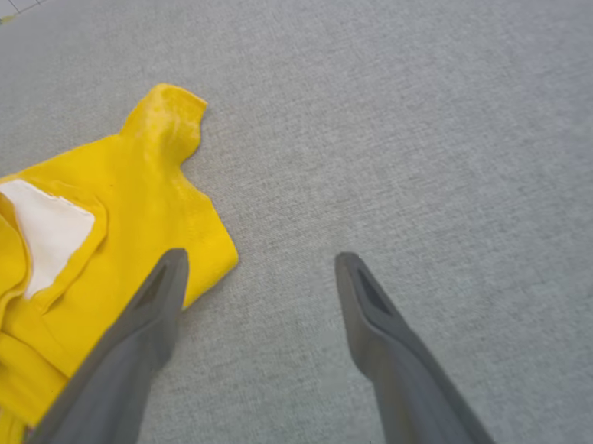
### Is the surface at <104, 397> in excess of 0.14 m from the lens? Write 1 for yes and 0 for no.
0

